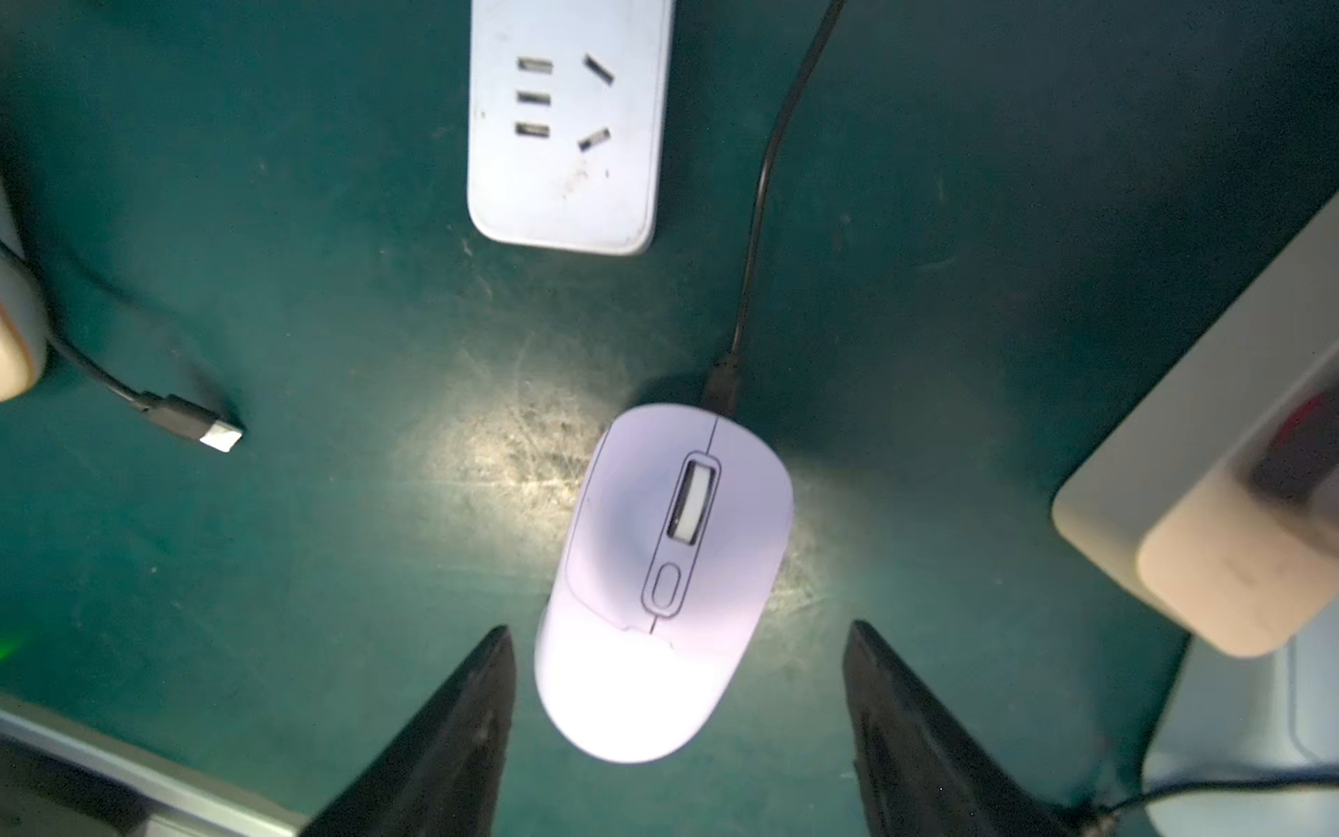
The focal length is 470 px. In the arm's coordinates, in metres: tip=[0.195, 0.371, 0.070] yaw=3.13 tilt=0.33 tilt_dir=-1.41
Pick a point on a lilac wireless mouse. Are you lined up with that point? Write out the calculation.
Lilac wireless mouse: at (670, 579)
Spot straight below the gripper: (694, 625)
Gap right in the picture ~ -0.005 m
Gap up in the picture ~ 0.010 m
Picture right, in the arm's axes = (cos(yaw), sin(yaw)) = (cos(3.13), sin(3.13)) = (-1.000, 0.012)
Picture up, in the arm's axes = (-sin(yaw), cos(yaw)) = (-0.012, -1.000)
Move = gap right * picture right + gap up * picture up = -0.005 * (-1.000, 0.012) + 0.010 * (-0.012, -1.000) = (0.005, -0.010) m
Goal = tip + move = (0.195, 0.371) + (0.005, -0.010) = (0.200, 0.361) m
Distance to move = sqrt(0.005**2 + (-0.010)**2) = 0.011 m
Lined up (within 0.02 m)? 0.011 < 0.02, so yes
